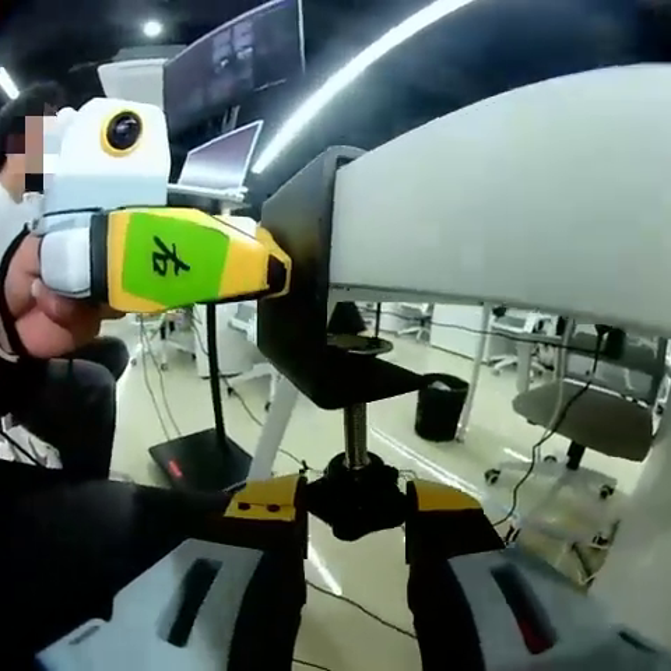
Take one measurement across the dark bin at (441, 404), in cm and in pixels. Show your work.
Physical size ≈ 22.8 cm
Edge pixels: (417, 402), (461, 413)
Apparent size = √((461 - 417)² + (413 - 402)²) = 45 px
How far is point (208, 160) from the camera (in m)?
0.666
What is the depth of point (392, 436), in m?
1.406
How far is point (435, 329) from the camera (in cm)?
325.3
